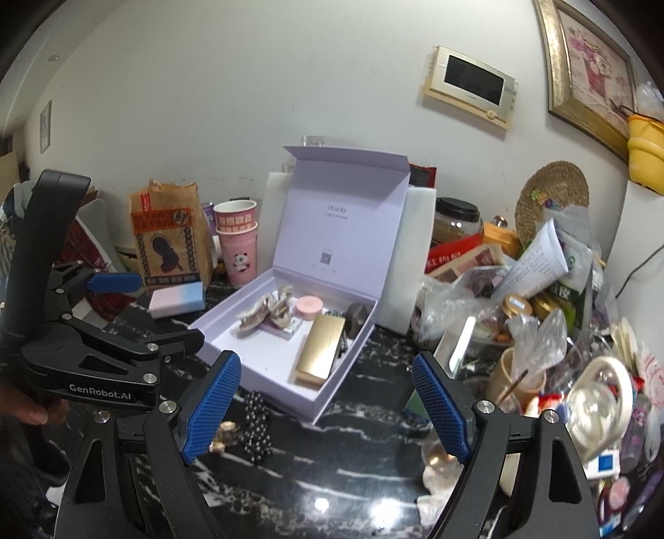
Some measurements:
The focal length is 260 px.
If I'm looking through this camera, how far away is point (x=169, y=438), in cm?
6 cm or so.

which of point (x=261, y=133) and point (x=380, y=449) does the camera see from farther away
Point (x=261, y=133) sits farther back.

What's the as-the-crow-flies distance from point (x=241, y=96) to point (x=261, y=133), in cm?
Best guess: 14 cm.

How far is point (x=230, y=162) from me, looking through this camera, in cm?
It's 67 cm away.

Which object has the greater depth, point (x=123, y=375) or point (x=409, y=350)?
Point (x=409, y=350), it's more distant.

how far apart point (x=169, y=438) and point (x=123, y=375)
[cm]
My estimate is 7 cm.

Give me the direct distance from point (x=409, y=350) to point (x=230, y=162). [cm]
Around 69 cm, point to point.

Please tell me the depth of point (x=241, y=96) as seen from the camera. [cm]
Roughly 56 cm.

